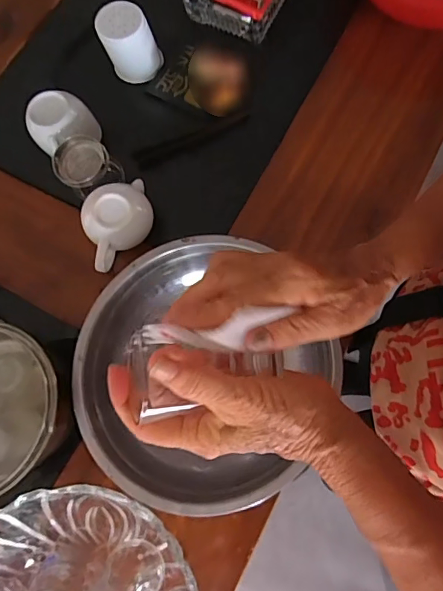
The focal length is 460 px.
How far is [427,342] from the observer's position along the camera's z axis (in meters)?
0.368

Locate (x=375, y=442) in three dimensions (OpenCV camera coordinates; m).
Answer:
(0.099, 0.092, 0.294)

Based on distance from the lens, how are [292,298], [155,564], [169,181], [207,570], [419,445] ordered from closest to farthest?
[292,298], [419,445], [155,564], [207,570], [169,181]

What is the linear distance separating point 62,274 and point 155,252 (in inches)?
5.96

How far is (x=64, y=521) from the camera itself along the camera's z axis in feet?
1.631

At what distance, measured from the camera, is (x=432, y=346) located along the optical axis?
0.363m

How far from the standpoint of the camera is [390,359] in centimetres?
42.5

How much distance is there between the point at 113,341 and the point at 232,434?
0.886 feet

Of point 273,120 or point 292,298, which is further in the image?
point 273,120

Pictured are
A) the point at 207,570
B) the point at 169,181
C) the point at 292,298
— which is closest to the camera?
the point at 292,298

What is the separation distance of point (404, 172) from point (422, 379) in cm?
29.6

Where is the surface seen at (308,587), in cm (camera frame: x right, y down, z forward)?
(21.3, 67.6, 114.3)

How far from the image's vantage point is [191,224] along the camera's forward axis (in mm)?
585

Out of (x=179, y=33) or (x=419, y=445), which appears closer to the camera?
(x=419, y=445)

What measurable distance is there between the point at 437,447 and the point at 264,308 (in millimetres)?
206

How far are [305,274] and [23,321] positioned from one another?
517mm

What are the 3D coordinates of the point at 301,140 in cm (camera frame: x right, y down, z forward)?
(10.5, -20.4, 57.6)

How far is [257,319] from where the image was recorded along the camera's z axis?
26.9 centimetres

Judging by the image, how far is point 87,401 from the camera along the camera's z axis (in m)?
0.496

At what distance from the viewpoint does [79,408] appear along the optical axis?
50.0 centimetres

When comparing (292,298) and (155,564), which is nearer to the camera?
(292,298)

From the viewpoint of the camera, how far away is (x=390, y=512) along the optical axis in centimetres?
26.4

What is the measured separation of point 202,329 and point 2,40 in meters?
0.601
